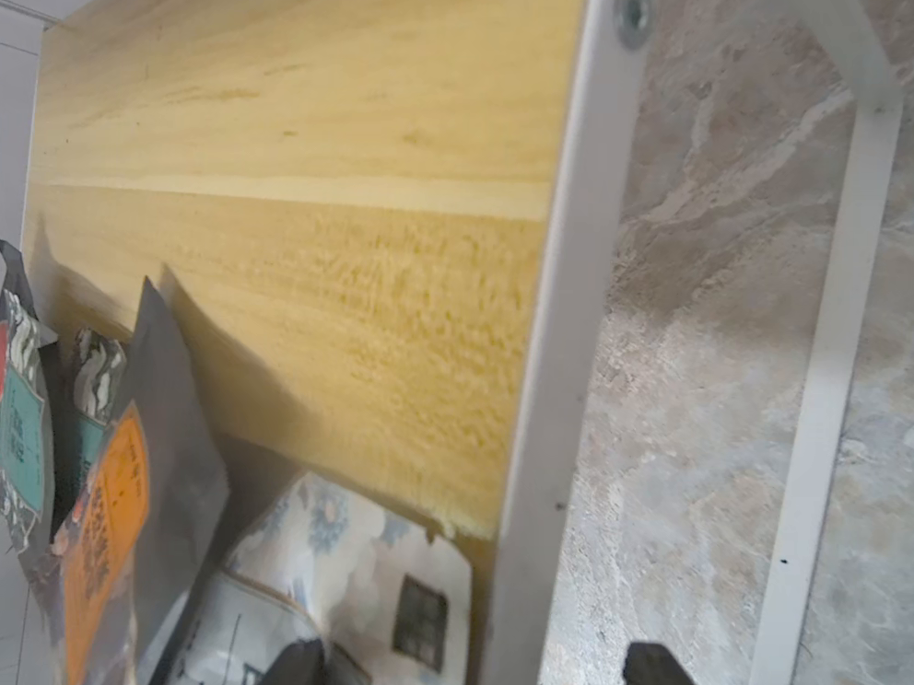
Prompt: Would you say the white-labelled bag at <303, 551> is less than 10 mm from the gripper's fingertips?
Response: No

